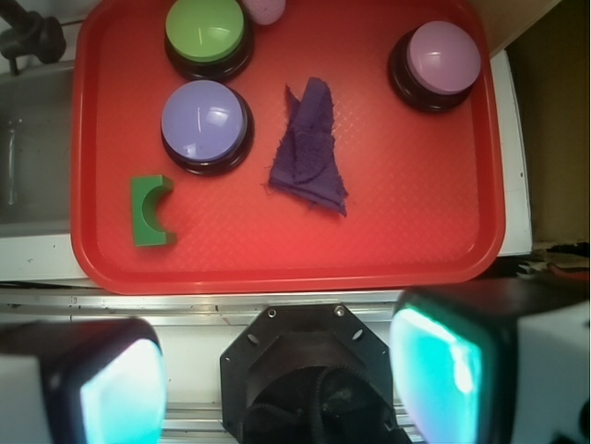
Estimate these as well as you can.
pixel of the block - column 151, row 210
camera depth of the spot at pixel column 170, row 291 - 270 millimetres.
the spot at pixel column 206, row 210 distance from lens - 284 millimetres.
